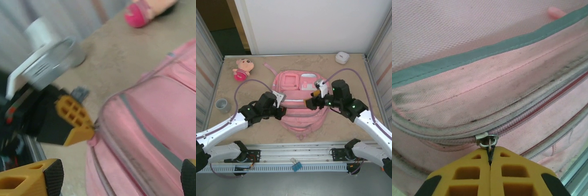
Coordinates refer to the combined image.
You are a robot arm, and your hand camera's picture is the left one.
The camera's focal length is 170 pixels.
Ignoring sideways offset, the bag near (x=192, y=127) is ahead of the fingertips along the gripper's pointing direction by 139 millimetres.
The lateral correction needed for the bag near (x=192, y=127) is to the right.
